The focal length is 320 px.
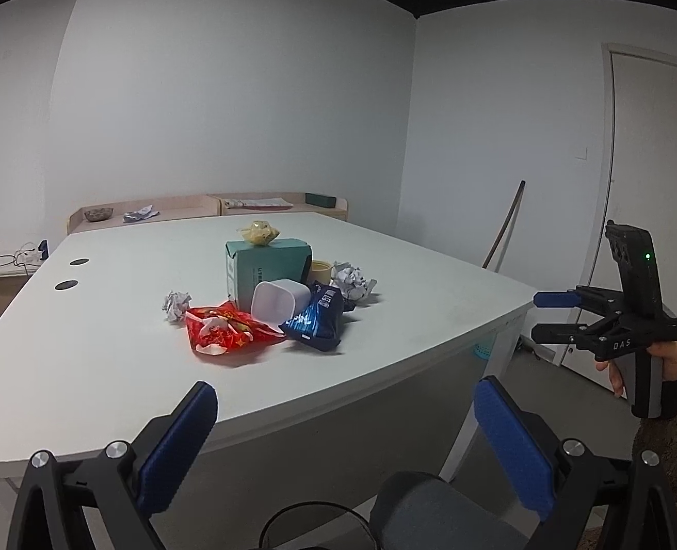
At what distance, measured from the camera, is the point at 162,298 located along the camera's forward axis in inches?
19.37

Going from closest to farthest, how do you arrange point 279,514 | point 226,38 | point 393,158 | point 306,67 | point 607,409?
point 279,514, point 607,409, point 226,38, point 306,67, point 393,158

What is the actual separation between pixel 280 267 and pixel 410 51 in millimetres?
2654

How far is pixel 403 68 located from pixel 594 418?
9.329ft

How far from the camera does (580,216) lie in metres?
1.494

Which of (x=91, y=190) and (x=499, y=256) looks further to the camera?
(x=499, y=256)

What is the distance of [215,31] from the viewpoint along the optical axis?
139.3 centimetres

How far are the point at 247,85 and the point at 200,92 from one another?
300 millimetres

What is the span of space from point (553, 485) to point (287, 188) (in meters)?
2.155

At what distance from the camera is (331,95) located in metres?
1.995

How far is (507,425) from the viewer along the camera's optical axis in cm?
9.3

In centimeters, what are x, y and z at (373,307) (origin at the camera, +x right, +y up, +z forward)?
(5.9, -5.5, 54.0)

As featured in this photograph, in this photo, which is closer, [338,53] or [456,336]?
[456,336]

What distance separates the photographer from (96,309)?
16.54 inches

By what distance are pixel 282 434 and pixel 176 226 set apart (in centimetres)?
91.0

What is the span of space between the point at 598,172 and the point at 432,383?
160.2 centimetres

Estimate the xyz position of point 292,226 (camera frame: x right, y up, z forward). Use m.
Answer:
(-0.175, 0.184, 1.192)

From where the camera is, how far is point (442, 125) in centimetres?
220.3

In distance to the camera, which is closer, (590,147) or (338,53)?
(590,147)

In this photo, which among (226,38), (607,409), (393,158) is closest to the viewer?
(607,409)

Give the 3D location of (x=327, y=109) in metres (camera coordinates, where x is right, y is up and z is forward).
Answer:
(-0.083, 1.163, 2.022)

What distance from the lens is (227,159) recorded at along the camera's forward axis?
177.6 centimetres

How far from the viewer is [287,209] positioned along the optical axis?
1870mm
